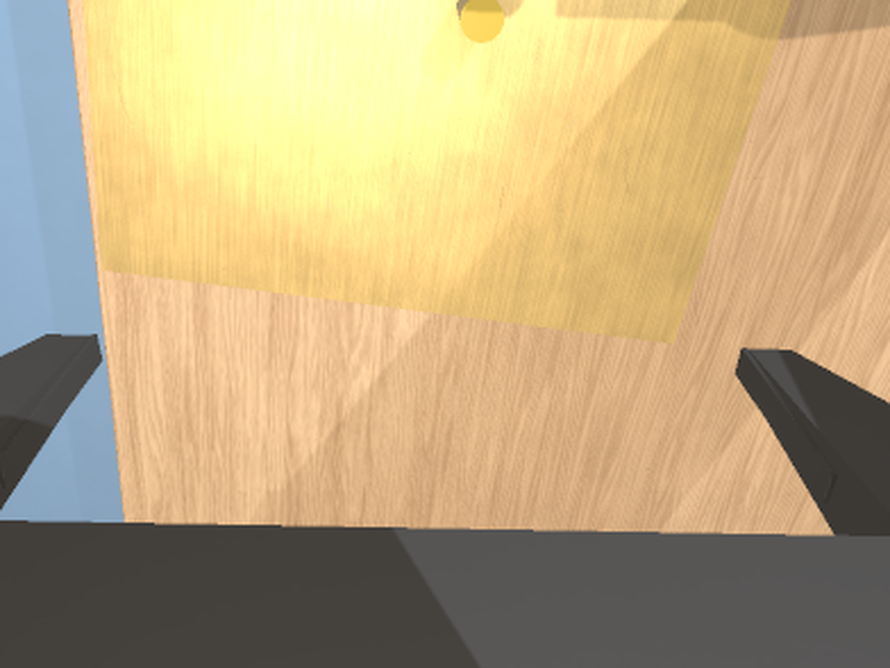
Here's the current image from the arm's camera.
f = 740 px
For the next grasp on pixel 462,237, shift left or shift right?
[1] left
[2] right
[2]
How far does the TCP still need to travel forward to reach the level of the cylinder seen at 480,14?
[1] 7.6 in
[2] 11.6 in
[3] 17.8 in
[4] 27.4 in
[2]
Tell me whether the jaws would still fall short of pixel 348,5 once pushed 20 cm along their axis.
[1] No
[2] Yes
[2]
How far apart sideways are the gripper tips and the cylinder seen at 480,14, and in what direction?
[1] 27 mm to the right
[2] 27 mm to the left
[1]
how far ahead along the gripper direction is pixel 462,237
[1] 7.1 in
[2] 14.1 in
[2]
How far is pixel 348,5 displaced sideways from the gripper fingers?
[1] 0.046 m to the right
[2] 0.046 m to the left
[2]
